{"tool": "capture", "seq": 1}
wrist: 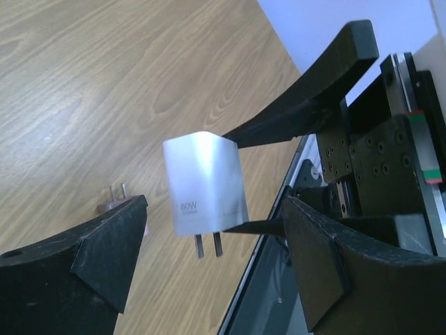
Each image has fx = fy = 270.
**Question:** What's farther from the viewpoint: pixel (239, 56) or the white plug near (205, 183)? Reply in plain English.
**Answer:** Checking pixel (239, 56) against the white plug near (205, 183), the farther from the camera turns out to be pixel (239, 56).

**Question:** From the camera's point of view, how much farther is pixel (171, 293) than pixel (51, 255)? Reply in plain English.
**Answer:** The front-to-back separation from pixel (51, 255) back to pixel (171, 293) is 259 mm.

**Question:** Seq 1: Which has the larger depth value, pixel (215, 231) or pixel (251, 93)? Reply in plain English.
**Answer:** Of pixel (215, 231) and pixel (251, 93), the camera is farther from pixel (251, 93).

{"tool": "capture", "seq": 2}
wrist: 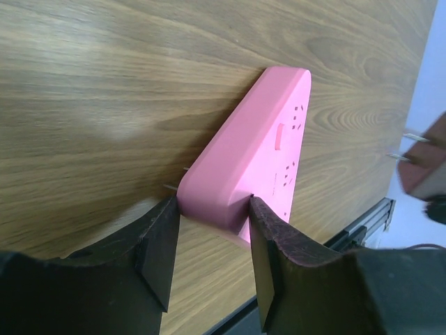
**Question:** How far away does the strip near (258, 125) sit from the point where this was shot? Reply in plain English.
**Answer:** The range from the camera to the strip near (258, 125) is 154 mm.

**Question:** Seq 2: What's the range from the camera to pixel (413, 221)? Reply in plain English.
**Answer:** Looking through the camera, pixel (413, 221) is about 691 mm away.

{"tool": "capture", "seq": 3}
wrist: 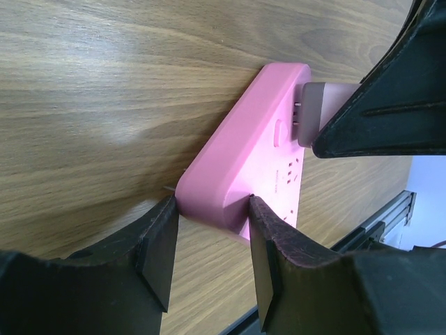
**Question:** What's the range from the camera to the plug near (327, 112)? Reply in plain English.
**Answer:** Seen from the camera, the plug near (327, 112) lies at a depth of 168 mm.

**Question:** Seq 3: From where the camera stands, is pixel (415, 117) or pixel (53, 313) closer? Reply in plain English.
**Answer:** Of pixel (415, 117) and pixel (53, 313), the shallower in depth is pixel (53, 313).

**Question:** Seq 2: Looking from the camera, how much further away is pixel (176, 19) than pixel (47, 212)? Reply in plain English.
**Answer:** Taking pixel (47, 212) as the reference, pixel (176, 19) is farther away by 22 mm.

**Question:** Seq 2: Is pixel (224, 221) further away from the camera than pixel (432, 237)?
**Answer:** no

